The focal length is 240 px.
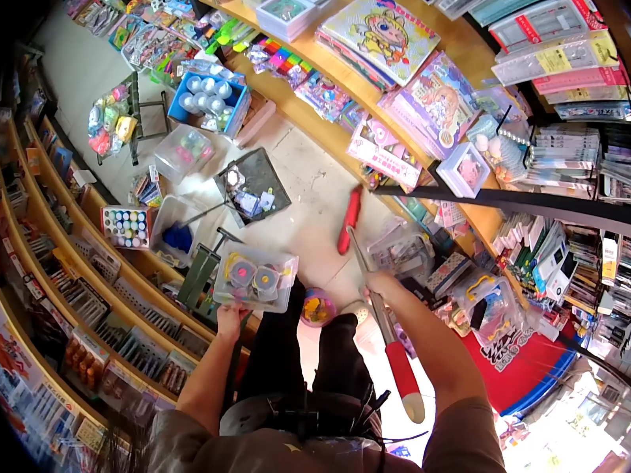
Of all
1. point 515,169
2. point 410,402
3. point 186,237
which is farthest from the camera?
point 186,237

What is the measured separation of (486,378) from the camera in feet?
2.826

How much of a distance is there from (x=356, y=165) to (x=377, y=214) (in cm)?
25.4

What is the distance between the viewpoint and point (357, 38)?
339 millimetres

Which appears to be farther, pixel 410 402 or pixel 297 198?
pixel 297 198

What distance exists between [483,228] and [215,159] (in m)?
1.094

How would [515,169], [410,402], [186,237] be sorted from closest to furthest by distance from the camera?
[410,402]
[515,169]
[186,237]

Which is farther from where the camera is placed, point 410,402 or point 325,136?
point 325,136

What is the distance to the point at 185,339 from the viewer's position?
81.6 cm

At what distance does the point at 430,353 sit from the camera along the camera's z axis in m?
0.300

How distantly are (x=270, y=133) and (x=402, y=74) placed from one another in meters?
0.752

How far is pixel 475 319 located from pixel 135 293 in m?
1.265

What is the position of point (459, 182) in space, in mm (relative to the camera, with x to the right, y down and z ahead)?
(309, -117, 447)

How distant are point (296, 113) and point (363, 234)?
0.634 metres

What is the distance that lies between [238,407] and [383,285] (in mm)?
401

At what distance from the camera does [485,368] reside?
898 millimetres

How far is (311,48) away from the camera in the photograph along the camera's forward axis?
1.393 feet

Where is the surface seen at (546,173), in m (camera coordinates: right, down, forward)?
(0.480, -0.136, 0.321)

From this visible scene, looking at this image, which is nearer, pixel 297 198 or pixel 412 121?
pixel 412 121

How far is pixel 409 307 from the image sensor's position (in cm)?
37.9

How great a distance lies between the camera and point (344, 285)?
1.255 meters

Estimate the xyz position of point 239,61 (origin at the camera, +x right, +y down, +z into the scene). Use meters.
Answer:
(-0.351, -0.778, 0.836)

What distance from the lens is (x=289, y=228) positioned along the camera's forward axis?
1121 millimetres
